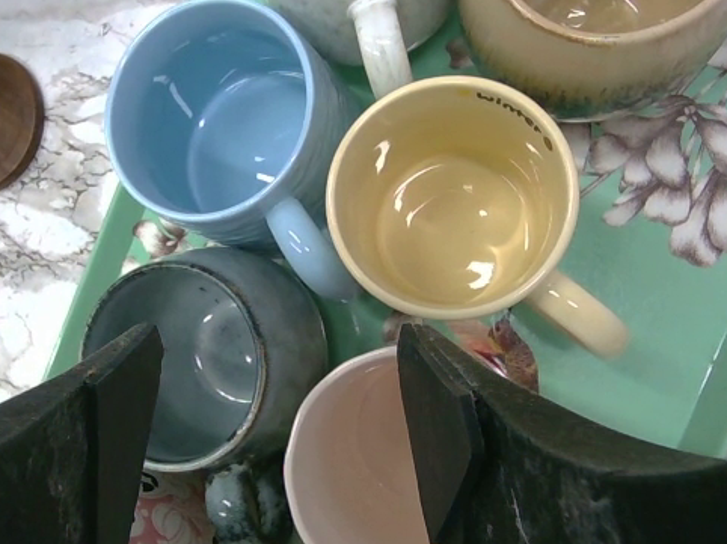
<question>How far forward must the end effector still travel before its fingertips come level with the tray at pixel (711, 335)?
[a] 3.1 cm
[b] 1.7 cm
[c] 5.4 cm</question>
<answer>c</answer>
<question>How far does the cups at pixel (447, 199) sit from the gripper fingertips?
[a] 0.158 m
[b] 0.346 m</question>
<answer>a</answer>
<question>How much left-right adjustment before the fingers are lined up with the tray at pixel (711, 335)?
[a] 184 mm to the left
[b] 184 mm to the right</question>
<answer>b</answer>
